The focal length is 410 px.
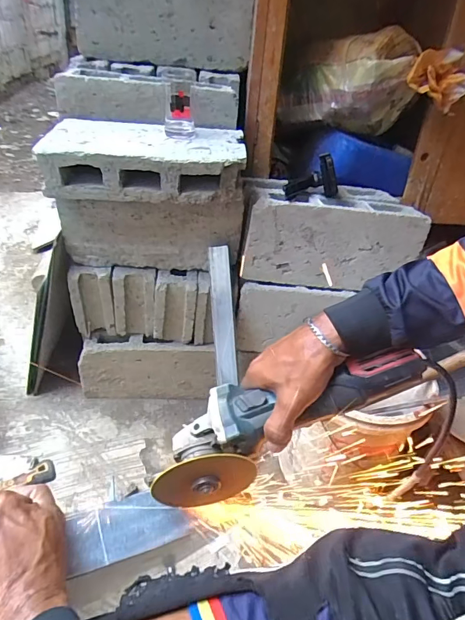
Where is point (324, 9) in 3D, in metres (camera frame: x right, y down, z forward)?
(0.242, -0.790, 1.014)

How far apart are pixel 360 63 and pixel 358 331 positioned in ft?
2.62

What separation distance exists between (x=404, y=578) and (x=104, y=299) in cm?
81.3

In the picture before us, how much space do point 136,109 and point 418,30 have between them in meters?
0.99

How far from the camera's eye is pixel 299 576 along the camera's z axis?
35.5 cm

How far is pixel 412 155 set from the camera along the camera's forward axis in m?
1.07

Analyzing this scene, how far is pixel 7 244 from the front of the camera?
173.3 cm

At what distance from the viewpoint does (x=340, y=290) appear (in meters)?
0.95

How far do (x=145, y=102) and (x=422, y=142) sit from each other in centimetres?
68.8

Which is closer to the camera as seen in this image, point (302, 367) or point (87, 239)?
point (302, 367)

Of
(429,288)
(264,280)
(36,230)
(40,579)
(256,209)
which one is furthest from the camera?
(36,230)

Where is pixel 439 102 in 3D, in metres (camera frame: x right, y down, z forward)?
(0.471, -0.474, 0.888)

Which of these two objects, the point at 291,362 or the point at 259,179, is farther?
the point at 259,179

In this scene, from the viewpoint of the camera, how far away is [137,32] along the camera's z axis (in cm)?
88.5

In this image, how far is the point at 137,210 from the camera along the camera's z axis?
87.1 centimetres

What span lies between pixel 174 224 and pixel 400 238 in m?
0.50

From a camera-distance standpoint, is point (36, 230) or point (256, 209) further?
point (36, 230)

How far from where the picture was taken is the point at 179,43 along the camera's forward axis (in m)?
0.91

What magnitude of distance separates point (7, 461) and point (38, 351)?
1.534 feet

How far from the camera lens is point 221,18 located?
0.89m

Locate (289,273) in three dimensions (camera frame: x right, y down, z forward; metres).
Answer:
(0.132, -0.086, 0.934)

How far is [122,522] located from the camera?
1.308ft

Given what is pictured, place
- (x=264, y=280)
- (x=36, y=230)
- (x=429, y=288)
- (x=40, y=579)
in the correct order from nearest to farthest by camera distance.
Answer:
1. (x=40, y=579)
2. (x=429, y=288)
3. (x=264, y=280)
4. (x=36, y=230)
